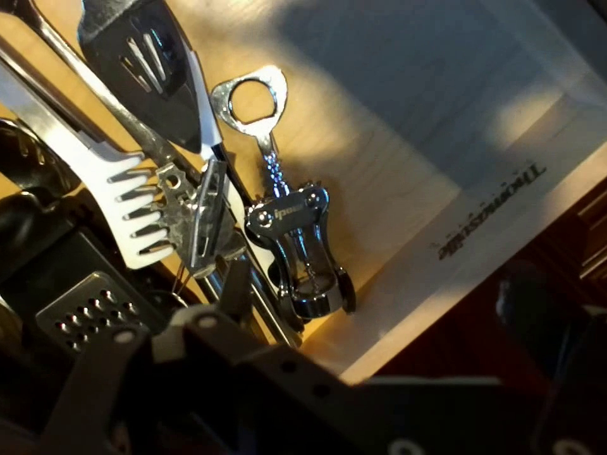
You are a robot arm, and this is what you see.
Give me the range from the camera to the white-toothed server located at [125, 208]. I need it in meters. Just the number. -> 0.29
Compute the norm of the vector from the white-toothed server located at [125, 208] to the open drawer located at [384, 303]. I need it in meters. Just the number. -> 0.18
Estimate, in the real 3D scene, the distance from the surface at [501, 20] to the surface at [344, 176]. I need it in meters. Just the number. -> 0.13
Between the surface at [537, 310] and the surface at [336, 153], how far is it in meters? Just the number. -> 0.20
From this vantage point, how far off is the surface at [344, 176] in meters? Just the number. -> 0.33
Is the open drawer located at [384, 303] at less than 0.14 metres from the camera? True or false? -> false
the surface at [218, 309] further from lens than the surface at [466, 102]
True or false? -> false
